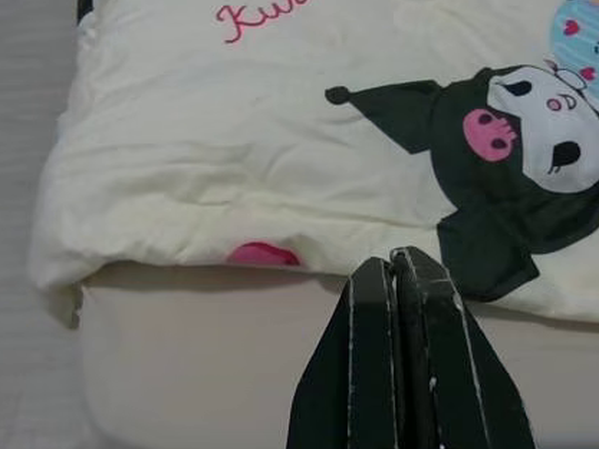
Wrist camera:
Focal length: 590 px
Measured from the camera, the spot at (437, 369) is 2.8 in away.
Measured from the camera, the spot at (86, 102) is 18.9 in away.
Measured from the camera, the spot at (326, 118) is 16.2 in away.
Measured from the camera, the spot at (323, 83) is 16.8 in away.
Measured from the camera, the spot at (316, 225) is 15.3 in away.
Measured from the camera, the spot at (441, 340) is 3.0 in away.
